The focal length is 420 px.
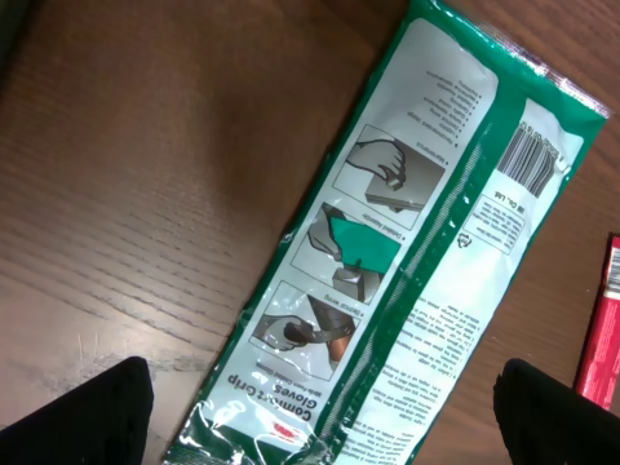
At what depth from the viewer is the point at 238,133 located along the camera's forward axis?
8.80 inches

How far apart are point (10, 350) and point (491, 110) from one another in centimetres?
28.4

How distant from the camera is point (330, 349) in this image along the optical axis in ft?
0.764

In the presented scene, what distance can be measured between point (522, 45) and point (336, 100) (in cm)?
12.1

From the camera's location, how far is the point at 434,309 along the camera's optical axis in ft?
0.790

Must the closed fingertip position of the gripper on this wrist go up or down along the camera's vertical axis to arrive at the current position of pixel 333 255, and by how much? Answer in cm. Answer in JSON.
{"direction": "up", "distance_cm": 2.1}

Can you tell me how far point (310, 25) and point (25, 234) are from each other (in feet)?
0.595

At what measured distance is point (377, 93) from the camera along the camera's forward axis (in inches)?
8.68

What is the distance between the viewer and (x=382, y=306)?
0.773 ft

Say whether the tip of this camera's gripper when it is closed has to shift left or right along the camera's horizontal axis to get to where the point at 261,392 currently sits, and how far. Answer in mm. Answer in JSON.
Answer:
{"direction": "left", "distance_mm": 28}

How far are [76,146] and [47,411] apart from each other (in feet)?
0.570

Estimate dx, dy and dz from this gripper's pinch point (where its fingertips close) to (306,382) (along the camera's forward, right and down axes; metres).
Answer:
(0.138, -0.003, 0.050)

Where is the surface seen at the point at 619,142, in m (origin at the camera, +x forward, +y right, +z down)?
(0.267, 0.203, -0.059)

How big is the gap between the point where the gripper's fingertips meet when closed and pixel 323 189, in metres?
0.141

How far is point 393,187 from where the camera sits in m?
0.227

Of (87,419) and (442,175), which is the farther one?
(442,175)

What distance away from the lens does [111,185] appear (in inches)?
8.48

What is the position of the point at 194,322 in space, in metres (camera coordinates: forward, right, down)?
(0.231, -0.063, 0.049)

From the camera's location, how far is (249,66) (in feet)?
0.724

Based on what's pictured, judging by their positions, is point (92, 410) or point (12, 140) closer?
point (92, 410)

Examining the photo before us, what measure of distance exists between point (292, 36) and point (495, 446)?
28.6cm

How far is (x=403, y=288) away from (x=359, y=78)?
0.120m

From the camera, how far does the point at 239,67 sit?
0.220 m

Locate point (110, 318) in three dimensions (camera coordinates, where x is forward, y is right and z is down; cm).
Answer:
(22.3, -10.5, 4.5)

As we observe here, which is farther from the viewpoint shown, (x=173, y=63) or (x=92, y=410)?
(x=173, y=63)
